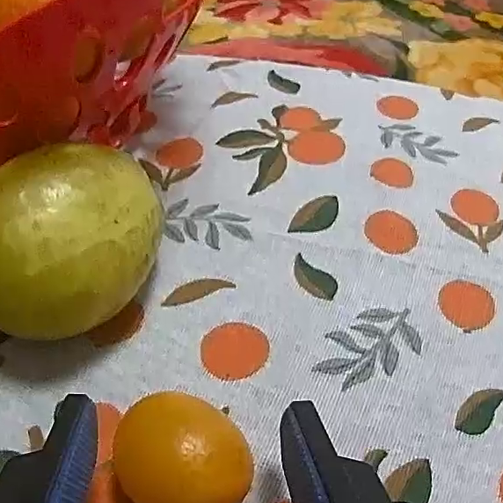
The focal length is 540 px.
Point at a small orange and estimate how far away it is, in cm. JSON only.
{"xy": [185, 467], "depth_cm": 11.8}
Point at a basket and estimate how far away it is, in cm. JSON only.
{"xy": [58, 75], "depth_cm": 14.1}
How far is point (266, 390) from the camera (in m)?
0.156
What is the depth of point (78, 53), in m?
0.138
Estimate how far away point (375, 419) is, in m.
0.146
